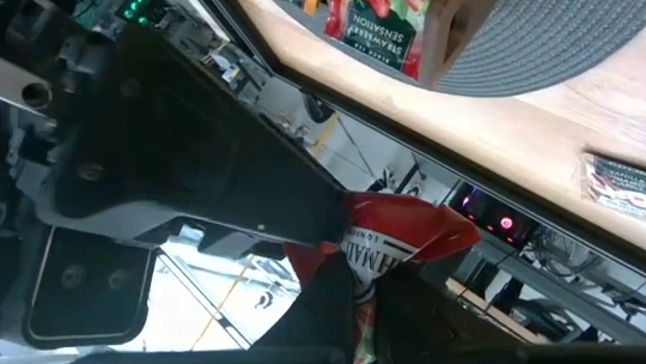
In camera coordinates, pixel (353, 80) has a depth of 18.7 inches.
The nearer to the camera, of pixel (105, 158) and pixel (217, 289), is pixel (105, 158).
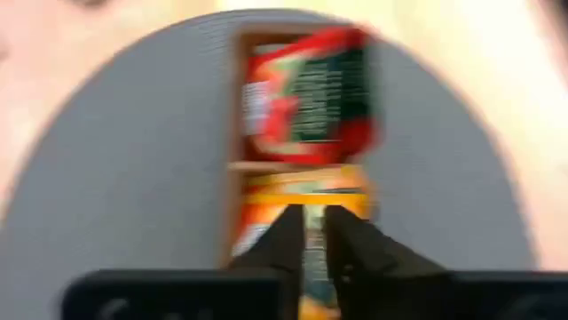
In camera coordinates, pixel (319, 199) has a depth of 6.2 inches.
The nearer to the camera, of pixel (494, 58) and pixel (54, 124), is pixel (54, 124).
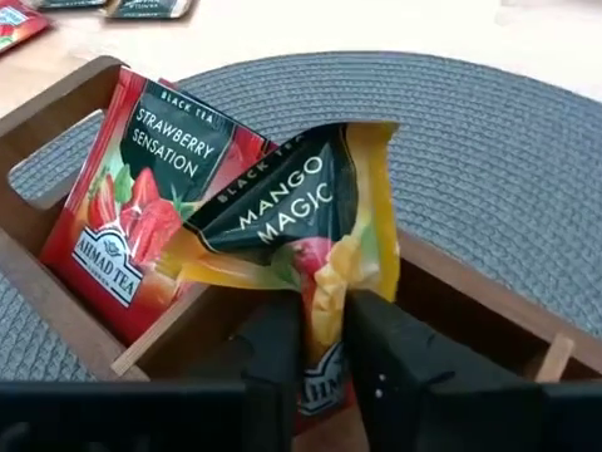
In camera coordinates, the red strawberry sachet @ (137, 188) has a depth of 4.7 inches.
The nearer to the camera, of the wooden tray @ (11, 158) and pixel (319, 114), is the wooden tray @ (11, 158).
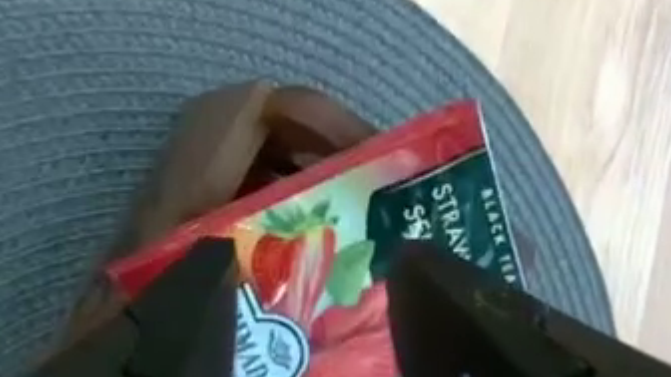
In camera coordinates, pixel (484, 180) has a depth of 5.4 inches.
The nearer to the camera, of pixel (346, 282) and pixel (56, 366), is pixel (56, 366).
